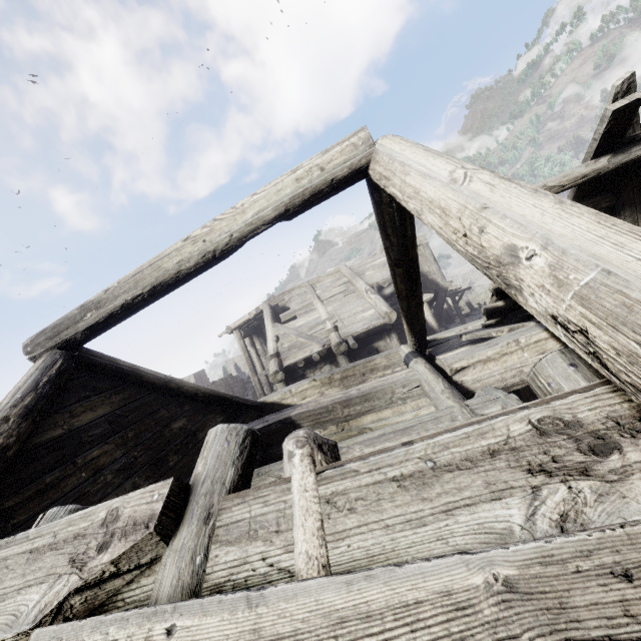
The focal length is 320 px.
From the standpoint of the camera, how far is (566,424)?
113 centimetres

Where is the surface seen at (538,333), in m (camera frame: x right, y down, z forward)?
(3.57, 0.21, 5.25)

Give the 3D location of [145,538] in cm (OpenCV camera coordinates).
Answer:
(-67, 84, 123)

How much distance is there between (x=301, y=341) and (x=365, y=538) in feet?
38.5

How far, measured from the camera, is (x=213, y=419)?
666 centimetres

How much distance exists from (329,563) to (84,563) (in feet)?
3.13

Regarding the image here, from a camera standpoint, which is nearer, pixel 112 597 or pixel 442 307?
pixel 112 597

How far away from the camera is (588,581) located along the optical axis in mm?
790

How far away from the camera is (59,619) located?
115 centimetres

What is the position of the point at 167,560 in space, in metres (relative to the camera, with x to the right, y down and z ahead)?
(-0.58, 0.91, 1.22)

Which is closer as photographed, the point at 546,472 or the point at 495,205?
the point at 546,472

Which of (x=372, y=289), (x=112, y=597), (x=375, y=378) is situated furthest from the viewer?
(x=372, y=289)

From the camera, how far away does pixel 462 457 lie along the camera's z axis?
46.1 inches

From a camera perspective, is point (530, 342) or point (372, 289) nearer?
point (530, 342)

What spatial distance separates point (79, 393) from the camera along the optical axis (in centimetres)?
420

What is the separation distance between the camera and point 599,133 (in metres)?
3.71

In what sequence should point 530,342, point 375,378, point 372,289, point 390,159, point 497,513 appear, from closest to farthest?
1. point 497,513
2. point 390,159
3. point 530,342
4. point 375,378
5. point 372,289

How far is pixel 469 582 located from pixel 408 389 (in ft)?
16.0

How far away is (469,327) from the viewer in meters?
7.75

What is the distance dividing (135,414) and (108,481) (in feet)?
3.47

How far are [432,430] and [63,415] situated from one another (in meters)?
4.36

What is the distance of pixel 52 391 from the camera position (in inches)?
147

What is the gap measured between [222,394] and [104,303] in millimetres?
3674
